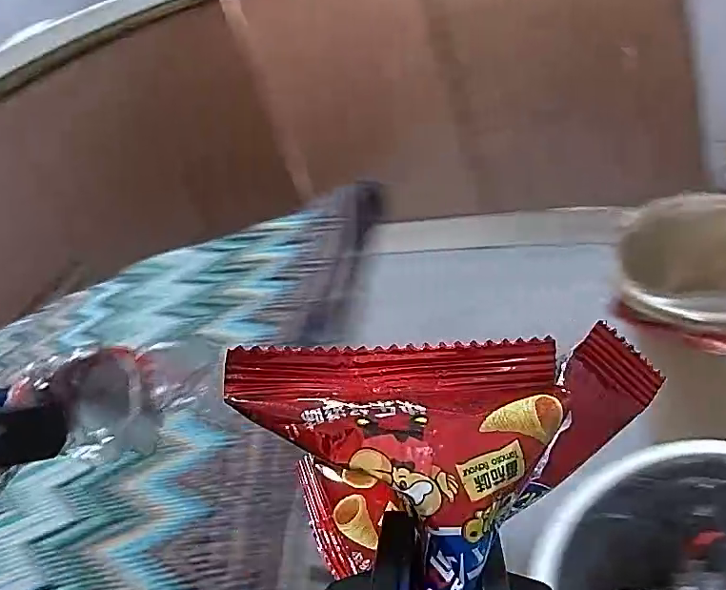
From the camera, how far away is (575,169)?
3.604 ft

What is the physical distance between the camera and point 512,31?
0.989m

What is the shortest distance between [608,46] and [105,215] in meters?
0.925

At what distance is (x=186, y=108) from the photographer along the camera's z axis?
1.113 m

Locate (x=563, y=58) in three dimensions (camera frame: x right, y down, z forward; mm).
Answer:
(351, -445, 975)

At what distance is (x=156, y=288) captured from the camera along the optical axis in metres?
0.492

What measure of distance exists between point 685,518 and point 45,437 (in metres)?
0.471

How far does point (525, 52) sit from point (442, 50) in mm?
161

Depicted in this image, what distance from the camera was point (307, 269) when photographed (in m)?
0.406

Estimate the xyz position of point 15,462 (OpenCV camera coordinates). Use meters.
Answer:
(-0.107, 0.046, 0.150)

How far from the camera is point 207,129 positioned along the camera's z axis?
1.161 m

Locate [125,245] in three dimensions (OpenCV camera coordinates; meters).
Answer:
(-0.425, -0.097, 0.990)

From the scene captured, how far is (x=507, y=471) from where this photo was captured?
3.65 inches

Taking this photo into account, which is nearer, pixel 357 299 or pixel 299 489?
pixel 299 489

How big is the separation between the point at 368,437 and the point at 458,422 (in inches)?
0.66

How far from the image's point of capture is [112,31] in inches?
37.14

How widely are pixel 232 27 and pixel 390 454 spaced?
4.321ft

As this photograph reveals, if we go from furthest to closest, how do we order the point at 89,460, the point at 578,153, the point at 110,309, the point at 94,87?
the point at 578,153
the point at 94,87
the point at 110,309
the point at 89,460

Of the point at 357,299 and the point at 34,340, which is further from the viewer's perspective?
the point at 34,340

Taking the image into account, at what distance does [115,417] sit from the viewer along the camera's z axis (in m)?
0.173

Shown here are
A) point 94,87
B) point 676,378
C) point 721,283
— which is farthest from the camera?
point 94,87

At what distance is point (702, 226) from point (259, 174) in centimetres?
93.4

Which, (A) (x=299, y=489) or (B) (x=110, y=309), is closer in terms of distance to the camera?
(A) (x=299, y=489)
